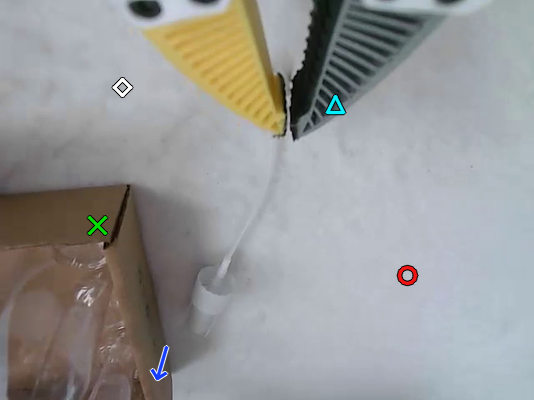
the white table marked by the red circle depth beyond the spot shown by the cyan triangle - 14.1 cm.
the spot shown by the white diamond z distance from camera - 16.6 cm.
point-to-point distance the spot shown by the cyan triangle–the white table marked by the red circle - 17.9 cm.
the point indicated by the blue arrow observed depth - 20.9 cm.
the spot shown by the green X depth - 15.1 cm.
